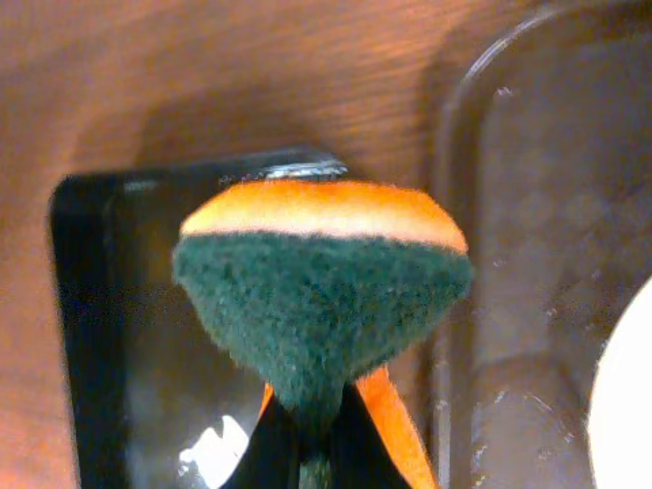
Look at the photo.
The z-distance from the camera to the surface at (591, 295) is 170 mm.
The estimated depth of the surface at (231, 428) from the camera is 253 mm.
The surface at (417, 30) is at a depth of 191 mm.
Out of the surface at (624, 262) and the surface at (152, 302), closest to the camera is the surface at (624, 262).
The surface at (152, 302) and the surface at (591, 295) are 234 mm apart.
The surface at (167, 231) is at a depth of 262 mm.
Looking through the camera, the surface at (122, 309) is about 285 mm away.
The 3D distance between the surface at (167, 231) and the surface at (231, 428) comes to 121 mm.
